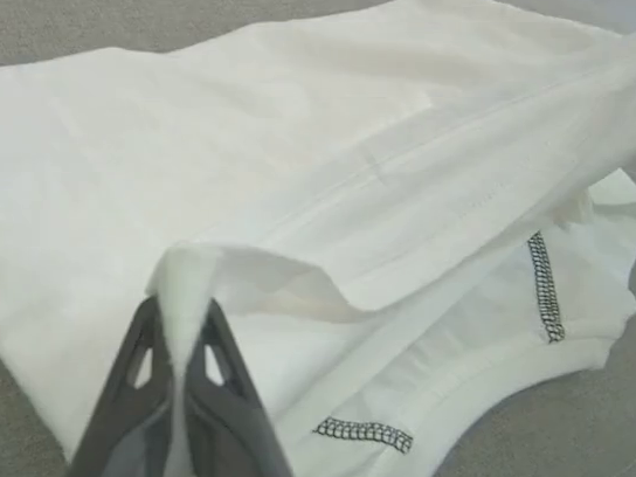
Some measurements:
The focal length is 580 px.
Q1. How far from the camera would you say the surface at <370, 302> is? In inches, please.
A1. 8.5 inches

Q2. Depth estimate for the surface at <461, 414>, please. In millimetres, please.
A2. 233 millimetres

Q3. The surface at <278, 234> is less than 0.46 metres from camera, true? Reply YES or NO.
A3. YES

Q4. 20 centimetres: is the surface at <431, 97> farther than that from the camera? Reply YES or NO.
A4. YES

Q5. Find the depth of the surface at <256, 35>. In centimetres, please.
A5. 32.1 centimetres

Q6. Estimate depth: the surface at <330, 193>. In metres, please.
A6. 0.234 metres

